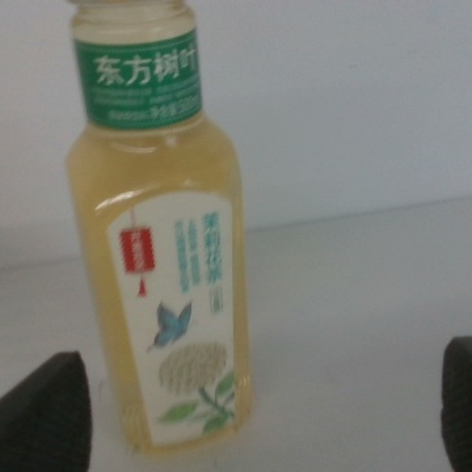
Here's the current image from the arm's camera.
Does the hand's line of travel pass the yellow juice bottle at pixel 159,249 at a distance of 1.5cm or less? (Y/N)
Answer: N
